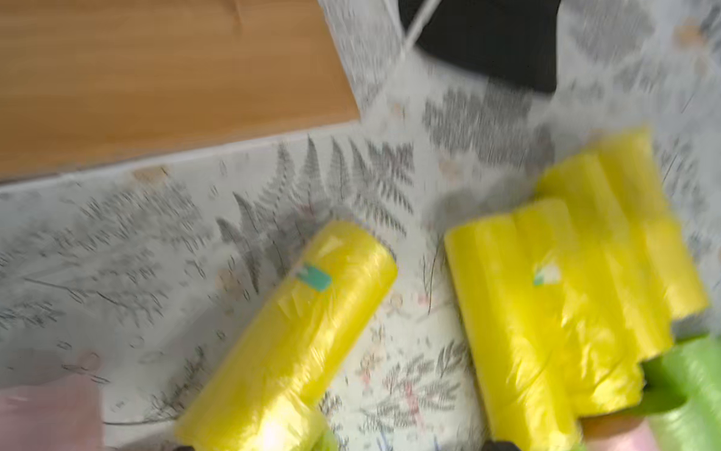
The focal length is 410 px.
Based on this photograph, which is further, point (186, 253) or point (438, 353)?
point (438, 353)

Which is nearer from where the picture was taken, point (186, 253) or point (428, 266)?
point (186, 253)

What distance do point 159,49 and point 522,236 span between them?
0.861ft

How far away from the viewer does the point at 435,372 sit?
0.271 meters

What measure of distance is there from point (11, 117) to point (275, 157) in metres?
0.146

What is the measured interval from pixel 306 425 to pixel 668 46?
55.8 cm

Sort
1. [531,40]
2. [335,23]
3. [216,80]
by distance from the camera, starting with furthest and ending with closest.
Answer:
[531,40], [335,23], [216,80]

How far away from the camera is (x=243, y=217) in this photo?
25.5 centimetres

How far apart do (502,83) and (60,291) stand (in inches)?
14.24

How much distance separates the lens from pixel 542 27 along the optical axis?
0.392m

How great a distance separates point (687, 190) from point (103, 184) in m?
0.507

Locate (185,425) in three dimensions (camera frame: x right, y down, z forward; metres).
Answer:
(-0.079, 0.084, 0.180)

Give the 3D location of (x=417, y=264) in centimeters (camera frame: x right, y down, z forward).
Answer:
(3.9, 2.6, 29.0)

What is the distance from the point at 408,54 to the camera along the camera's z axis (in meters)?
0.346

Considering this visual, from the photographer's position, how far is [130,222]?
0.753 ft

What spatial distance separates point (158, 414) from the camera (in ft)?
0.679

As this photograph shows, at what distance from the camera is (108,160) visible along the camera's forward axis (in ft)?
0.746

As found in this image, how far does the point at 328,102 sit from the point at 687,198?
1.205ft

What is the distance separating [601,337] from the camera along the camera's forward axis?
0.882 ft

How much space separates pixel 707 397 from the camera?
0.960 ft

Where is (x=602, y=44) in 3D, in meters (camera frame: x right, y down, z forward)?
(0.252, -0.178, 0.449)

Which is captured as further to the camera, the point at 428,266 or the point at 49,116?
the point at 428,266

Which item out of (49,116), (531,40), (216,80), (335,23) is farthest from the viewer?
(531,40)
